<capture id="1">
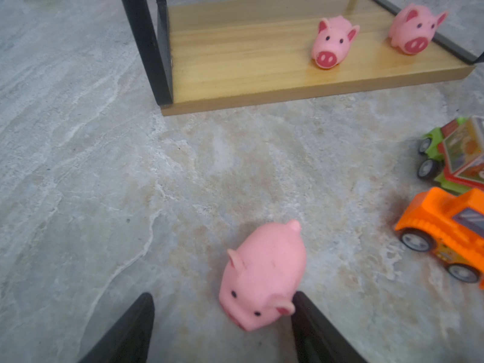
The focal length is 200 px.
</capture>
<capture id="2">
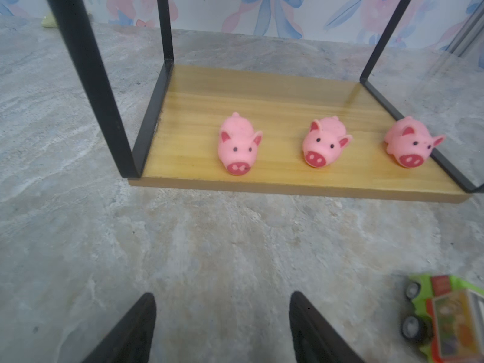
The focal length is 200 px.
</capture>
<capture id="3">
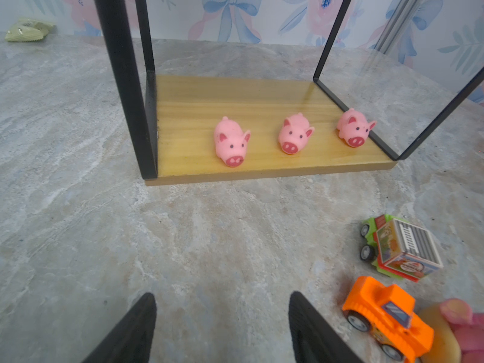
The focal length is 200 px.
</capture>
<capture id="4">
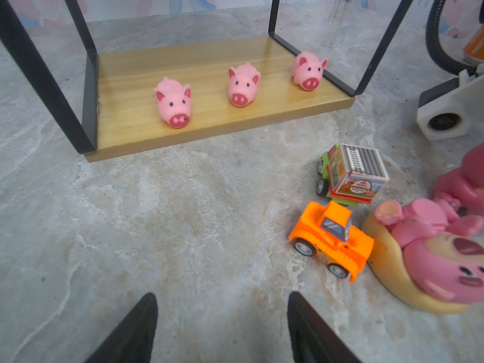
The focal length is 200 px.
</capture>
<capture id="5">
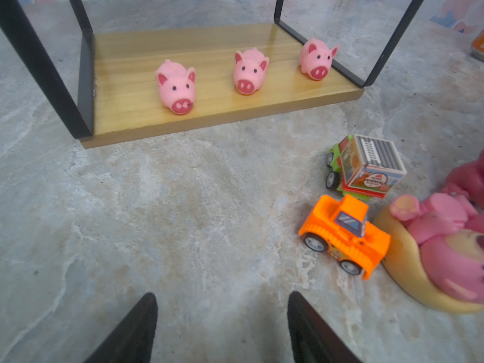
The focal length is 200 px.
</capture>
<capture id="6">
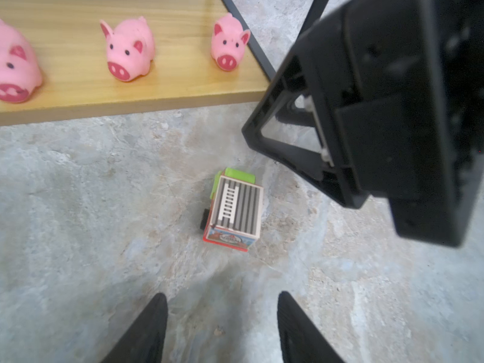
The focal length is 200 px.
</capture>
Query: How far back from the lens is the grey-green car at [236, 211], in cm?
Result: 10.5 centimetres.
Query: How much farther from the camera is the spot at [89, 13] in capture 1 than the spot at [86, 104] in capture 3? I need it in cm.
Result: 3.9 centimetres.
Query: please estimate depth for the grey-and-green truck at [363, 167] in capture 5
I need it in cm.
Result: 13.2 centimetres.
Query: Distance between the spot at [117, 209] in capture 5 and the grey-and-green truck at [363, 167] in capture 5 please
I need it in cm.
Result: 16.0 centimetres.
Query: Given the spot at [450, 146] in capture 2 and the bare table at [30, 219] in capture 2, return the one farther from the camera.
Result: The spot at [450, 146] in capture 2.
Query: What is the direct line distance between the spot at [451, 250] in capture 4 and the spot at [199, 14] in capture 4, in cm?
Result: 53.9 centimetres.
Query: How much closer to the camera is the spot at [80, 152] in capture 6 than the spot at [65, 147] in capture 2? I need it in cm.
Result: 3.5 centimetres.
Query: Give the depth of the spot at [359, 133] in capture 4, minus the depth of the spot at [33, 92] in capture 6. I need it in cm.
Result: 10.0 centimetres.
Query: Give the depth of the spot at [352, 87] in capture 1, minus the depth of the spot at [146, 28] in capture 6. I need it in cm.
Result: 4.3 centimetres.
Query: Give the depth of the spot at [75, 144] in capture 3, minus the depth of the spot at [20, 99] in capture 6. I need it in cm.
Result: 7.7 centimetres.
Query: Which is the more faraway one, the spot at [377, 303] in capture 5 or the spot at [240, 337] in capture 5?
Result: The spot at [377, 303] in capture 5.
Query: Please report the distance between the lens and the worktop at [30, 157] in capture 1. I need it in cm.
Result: 14.2 centimetres.
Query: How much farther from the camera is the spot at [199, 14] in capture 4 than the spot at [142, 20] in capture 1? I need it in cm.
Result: 33.1 centimetres.
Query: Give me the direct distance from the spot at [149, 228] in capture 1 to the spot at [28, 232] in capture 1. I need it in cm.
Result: 7.5 centimetres.
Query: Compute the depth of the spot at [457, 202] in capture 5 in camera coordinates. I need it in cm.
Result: 12.9 centimetres.
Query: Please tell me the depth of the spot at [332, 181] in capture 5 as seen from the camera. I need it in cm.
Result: 15.8 centimetres.
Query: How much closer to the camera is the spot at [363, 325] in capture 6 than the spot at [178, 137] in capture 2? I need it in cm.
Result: 4.4 centimetres.
